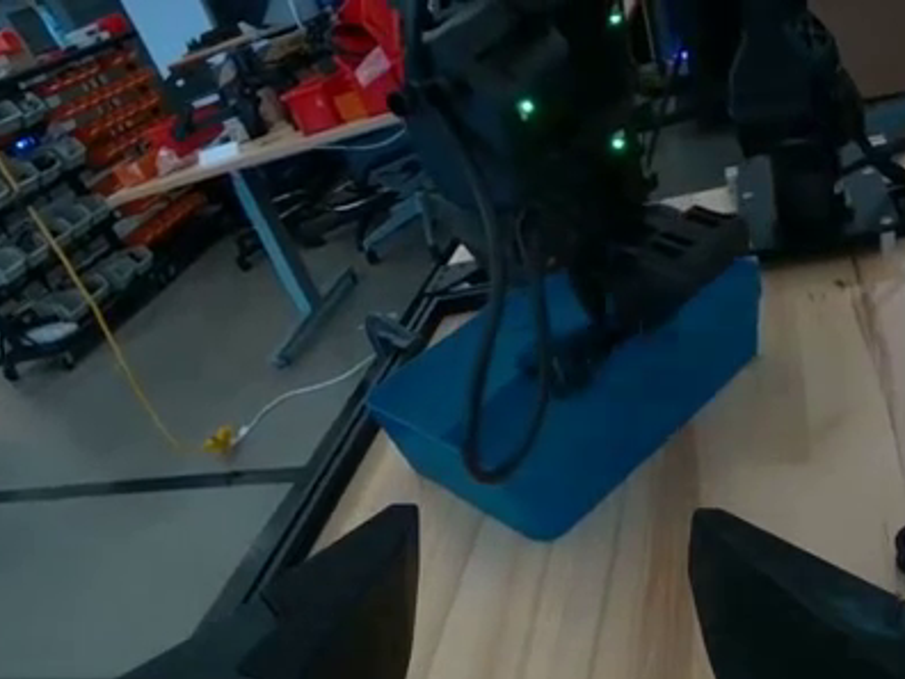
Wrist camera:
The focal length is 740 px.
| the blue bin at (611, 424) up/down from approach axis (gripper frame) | down 10.5 cm |
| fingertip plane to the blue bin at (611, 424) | 33.8 cm |
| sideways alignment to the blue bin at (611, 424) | right 5.7 cm |
